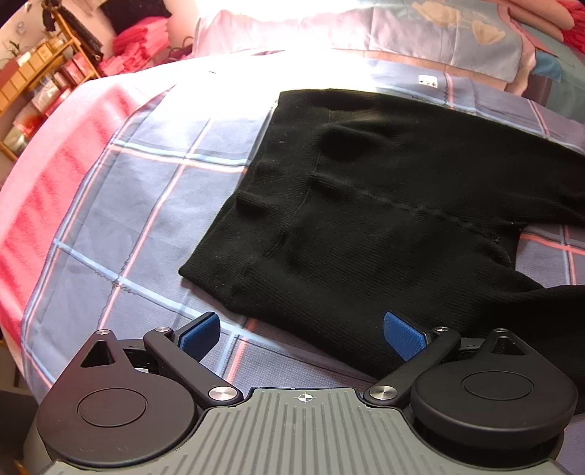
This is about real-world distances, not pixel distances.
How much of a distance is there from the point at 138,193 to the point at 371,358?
0.32m

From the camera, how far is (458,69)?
569 millimetres

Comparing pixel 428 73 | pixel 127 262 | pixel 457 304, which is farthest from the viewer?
pixel 428 73

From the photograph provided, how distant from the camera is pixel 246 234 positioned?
25.3cm

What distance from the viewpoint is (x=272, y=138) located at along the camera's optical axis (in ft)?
0.97

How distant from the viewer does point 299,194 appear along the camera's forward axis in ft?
0.87

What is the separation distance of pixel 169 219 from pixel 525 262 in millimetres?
384

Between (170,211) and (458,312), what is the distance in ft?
1.01

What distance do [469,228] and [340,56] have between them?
344 mm

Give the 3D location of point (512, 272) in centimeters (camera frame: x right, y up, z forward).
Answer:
(17.9, -2.1, 18.3)

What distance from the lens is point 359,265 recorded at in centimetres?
23.2

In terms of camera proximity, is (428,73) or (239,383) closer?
(239,383)

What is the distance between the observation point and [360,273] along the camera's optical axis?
0.23 metres

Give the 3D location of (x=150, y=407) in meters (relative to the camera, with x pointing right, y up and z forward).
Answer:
(-0.038, -0.040, 0.052)

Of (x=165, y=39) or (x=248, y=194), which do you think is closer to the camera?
(x=248, y=194)

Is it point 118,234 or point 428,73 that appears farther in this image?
point 428,73

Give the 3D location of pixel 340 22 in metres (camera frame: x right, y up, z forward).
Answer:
(0.108, 0.656, 0.586)

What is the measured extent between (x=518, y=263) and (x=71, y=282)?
516mm

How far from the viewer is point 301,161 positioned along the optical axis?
0.28 metres

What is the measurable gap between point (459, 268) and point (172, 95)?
476 mm

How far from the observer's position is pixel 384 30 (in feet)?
1.86

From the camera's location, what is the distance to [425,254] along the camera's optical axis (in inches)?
8.86

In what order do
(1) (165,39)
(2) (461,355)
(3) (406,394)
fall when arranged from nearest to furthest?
(3) (406,394), (2) (461,355), (1) (165,39)
